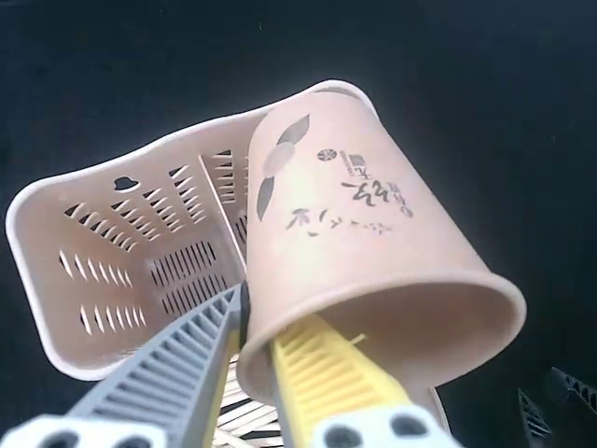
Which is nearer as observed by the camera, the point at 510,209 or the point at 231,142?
the point at 231,142

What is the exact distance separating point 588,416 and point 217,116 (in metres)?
0.309

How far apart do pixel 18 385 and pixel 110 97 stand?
21.9 cm

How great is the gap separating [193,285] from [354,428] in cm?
25.4

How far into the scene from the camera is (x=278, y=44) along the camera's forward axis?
1.182 feet

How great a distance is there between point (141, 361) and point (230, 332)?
1.02 inches

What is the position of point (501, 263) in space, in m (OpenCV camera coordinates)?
(0.171, 0.036, 0.342)

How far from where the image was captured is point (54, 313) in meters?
0.170

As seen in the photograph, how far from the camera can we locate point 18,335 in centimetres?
29.5

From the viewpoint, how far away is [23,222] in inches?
6.83

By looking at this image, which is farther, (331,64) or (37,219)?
(331,64)

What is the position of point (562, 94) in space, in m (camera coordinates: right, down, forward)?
(0.243, -0.110, 0.377)

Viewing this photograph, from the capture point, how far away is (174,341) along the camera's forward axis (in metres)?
0.100

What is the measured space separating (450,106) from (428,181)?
7.0cm

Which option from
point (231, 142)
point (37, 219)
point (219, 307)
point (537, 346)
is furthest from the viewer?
point (537, 346)

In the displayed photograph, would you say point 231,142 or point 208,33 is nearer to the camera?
point 231,142

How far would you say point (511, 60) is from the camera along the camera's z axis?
1.245ft

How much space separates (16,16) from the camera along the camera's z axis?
1.139ft

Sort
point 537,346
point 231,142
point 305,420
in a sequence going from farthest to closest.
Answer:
1. point 537,346
2. point 231,142
3. point 305,420

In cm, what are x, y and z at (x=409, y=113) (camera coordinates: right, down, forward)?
(10.3, -8.9, 36.0)

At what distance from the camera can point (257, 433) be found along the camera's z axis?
0.296 metres

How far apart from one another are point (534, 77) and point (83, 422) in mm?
429

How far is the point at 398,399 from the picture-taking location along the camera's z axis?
0.081m
